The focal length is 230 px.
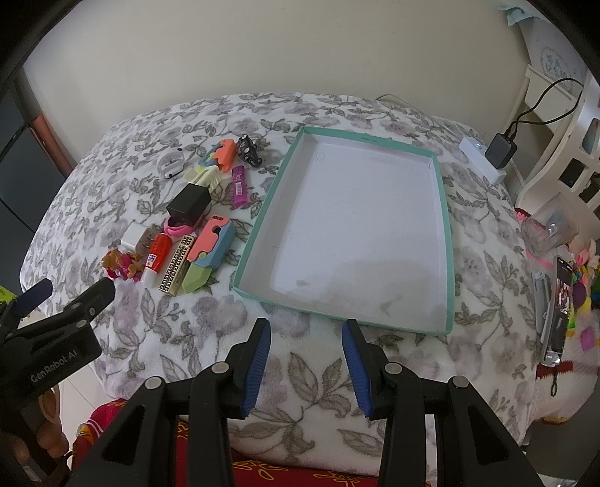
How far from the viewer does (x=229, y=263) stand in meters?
0.271

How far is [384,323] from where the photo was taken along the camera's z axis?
0.231 metres

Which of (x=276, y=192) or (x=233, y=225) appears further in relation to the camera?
(x=276, y=192)

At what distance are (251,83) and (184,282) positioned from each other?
572 millimetres

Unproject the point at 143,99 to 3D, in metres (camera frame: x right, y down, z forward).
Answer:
(-0.571, -0.587, 0.508)

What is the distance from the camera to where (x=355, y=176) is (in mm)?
322

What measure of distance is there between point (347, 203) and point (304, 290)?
134 millimetres

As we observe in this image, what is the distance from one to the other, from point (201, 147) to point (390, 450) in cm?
49.8

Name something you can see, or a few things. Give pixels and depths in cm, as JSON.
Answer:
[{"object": "teal tray", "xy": [446, 240], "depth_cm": 24.7}]

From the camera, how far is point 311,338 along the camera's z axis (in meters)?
0.230

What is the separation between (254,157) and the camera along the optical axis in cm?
32.8

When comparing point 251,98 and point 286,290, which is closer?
point 286,290

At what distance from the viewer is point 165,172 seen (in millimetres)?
344

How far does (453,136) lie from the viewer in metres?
0.389

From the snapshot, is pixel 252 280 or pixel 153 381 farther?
pixel 252 280

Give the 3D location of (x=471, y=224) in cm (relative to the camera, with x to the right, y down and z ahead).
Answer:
(25.7, -6.1, 28.4)

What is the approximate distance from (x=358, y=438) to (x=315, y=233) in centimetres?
23.9

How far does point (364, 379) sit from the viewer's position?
0.074m
